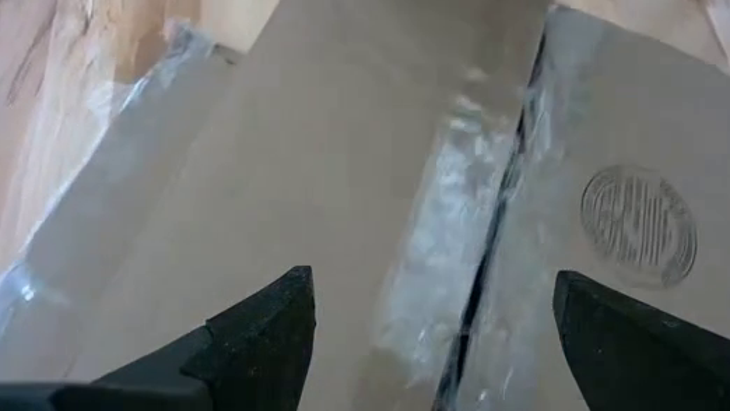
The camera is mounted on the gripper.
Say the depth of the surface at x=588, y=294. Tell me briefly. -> I'd say 8.7 cm.
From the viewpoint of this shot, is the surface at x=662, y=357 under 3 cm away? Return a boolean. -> false
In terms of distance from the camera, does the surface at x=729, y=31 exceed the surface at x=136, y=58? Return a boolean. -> true
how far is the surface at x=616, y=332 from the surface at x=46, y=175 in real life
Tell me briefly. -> Around 33.8 cm.
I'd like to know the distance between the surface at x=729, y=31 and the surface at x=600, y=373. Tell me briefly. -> Roughly 48.1 cm.
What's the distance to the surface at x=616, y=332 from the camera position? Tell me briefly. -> It's about 7.8 cm away.
